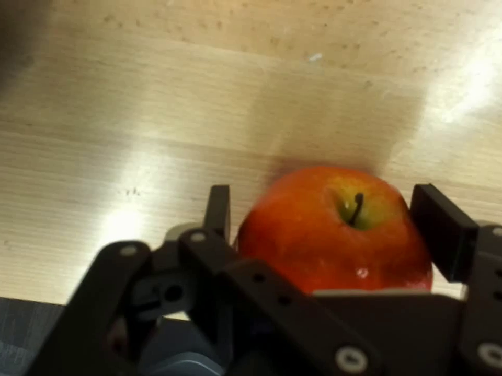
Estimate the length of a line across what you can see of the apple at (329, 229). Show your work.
Real size: about 6.7 cm
Endpoints: (238, 232), (415, 227)
Size in pixels = sqrt((415 - 238)^2 + (232 - 227)^2) = 177 px
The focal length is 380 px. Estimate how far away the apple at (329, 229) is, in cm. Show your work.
Distance from the camera = focal length * real size / size in pixels = 380 * 6.7 / 177 = 14.4 cm
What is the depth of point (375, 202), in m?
0.150
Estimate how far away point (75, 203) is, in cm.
19.7
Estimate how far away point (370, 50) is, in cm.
15.3
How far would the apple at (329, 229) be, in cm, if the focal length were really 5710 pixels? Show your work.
Distance from the camera = focal length * real size / size in pixels = 5710 * 6.7 / 177 = 216.1 cm
